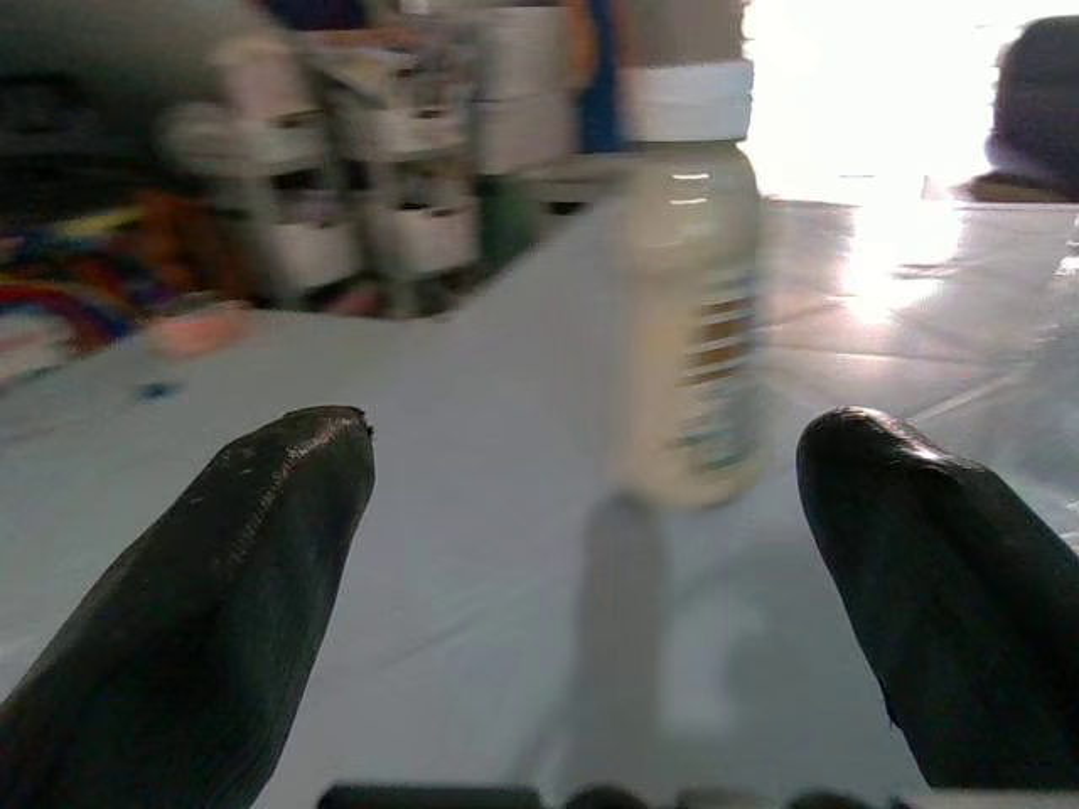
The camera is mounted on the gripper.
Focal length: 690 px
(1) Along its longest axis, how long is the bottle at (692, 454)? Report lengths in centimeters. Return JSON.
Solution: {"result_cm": 14.3}
